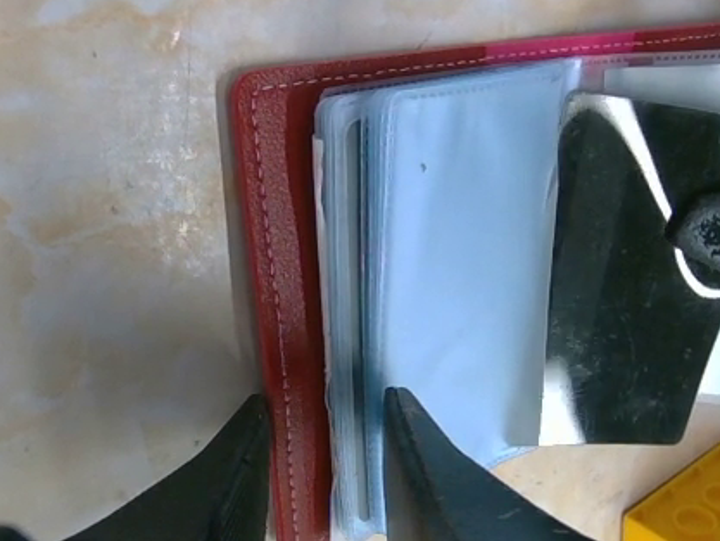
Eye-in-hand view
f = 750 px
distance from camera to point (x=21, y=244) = 11.6 centimeters
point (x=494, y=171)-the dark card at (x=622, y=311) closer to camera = Point (x=494, y=171)
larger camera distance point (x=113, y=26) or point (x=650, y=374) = Point (x=650, y=374)
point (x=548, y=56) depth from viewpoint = 16.7 centimeters
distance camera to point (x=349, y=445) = 15.4 centimeters
